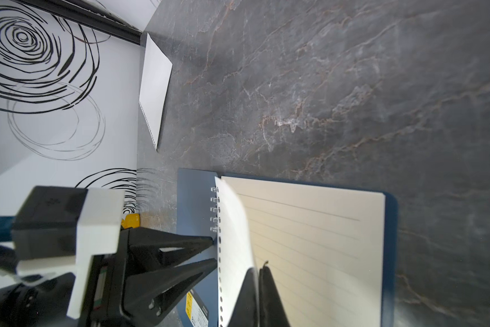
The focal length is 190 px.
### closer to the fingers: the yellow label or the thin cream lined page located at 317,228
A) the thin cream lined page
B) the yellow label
A) the thin cream lined page

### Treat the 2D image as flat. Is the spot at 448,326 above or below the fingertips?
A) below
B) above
A) below

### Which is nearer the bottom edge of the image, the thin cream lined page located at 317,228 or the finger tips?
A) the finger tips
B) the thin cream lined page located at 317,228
A) the finger tips

